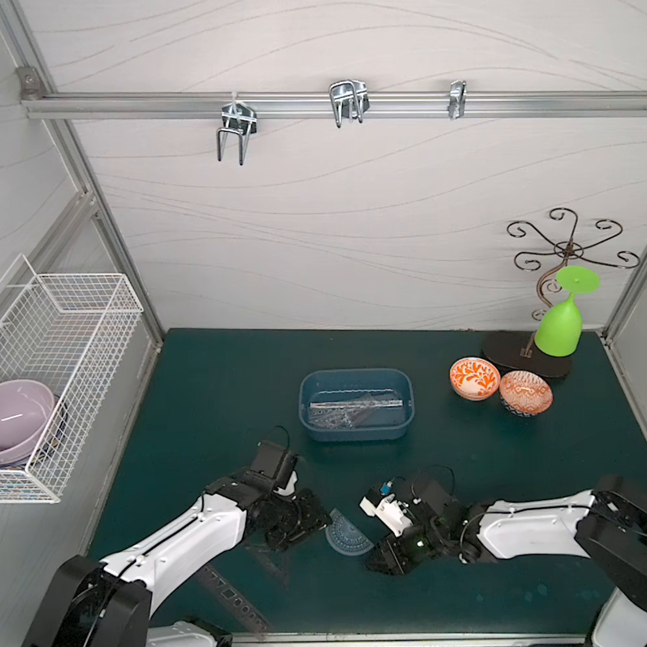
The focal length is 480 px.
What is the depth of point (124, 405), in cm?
113.8
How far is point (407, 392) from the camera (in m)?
1.040
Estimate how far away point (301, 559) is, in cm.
87.3
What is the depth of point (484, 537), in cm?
64.2
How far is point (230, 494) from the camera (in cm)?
63.7
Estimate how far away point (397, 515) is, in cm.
81.1
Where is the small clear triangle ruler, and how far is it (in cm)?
(279, 562), 86.8 cm
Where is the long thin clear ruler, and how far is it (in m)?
(348, 404), 1.076 m
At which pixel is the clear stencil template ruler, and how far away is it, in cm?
(345, 414), 106.4 cm
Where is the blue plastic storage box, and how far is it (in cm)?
(335, 404), 107.8 cm
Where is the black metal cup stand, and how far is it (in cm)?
(516, 352), 117.3 cm
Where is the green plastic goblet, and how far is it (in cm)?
(560, 330), 92.8 cm
